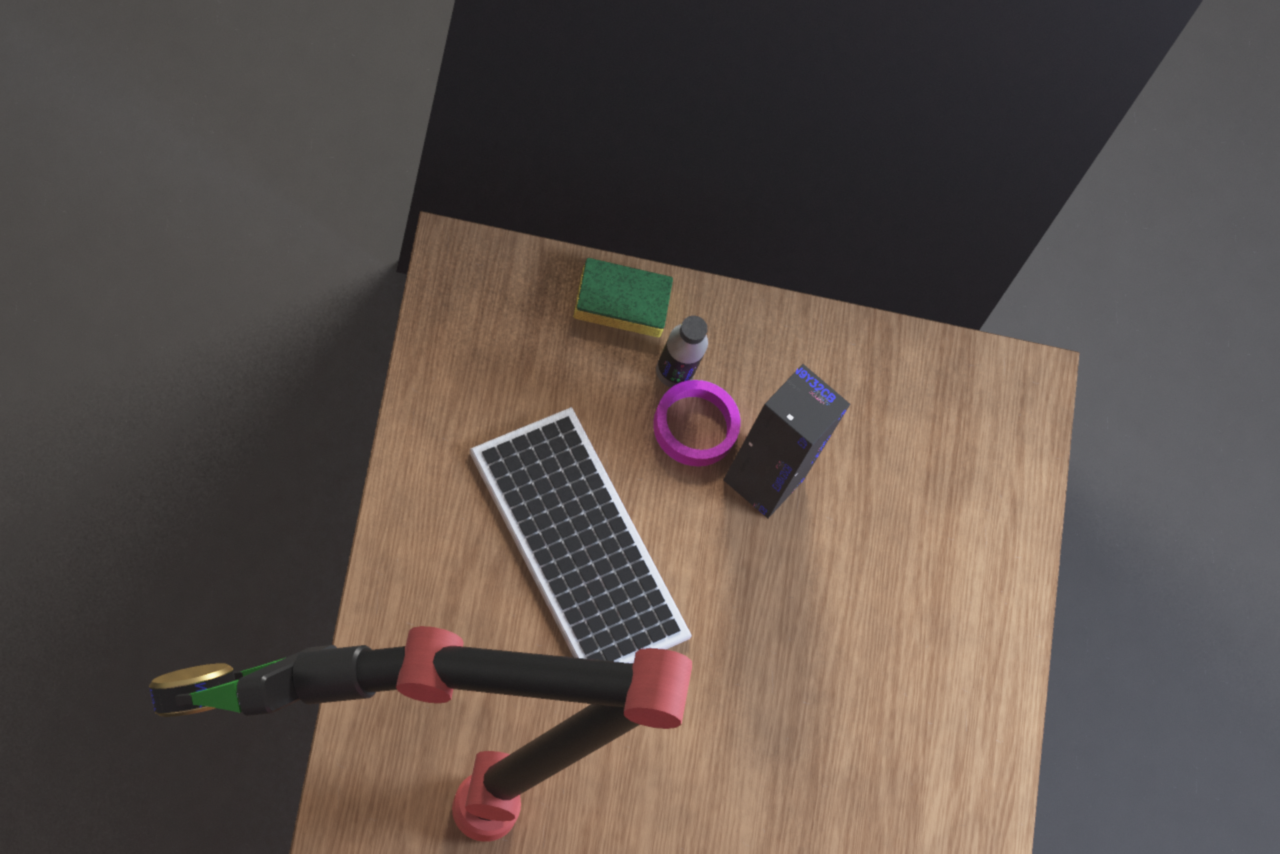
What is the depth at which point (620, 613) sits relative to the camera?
125.76 inches

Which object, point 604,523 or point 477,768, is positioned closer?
point 477,768

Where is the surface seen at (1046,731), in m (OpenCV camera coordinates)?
(0.580, 0.434, 4.091)

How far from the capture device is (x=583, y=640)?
10.416ft

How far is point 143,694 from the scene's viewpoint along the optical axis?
3.886 metres

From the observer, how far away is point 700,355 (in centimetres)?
325.7

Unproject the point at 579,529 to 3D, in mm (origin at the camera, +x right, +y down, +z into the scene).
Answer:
(-68, 115, 3224)

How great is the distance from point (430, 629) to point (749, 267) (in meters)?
1.370

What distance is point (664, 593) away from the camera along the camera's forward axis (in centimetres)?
321.6

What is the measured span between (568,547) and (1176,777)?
50.31 inches

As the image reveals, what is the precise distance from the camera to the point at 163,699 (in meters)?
2.857

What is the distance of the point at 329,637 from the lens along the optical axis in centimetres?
396.2

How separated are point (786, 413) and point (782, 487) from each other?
0.140 m

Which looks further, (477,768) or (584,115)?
(584,115)

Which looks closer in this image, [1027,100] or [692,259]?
[1027,100]

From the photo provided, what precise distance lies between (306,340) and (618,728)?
1.555m

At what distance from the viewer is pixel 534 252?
3.366m
